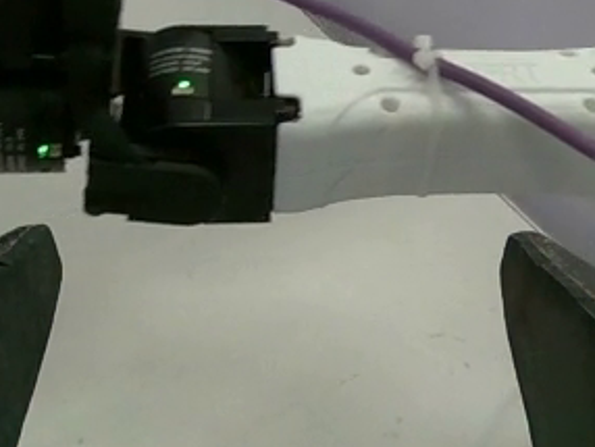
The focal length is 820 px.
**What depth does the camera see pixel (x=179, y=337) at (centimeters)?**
62.9 cm from the camera.

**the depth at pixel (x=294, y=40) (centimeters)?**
It's about 34.5 cm away.

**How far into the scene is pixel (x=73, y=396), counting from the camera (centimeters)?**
It's 56.5 cm away.

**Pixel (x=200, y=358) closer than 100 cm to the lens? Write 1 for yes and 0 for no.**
1

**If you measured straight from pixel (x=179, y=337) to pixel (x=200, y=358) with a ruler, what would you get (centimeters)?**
I'd say 2.3 cm.

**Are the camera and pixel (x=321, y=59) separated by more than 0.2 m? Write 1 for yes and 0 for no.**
1

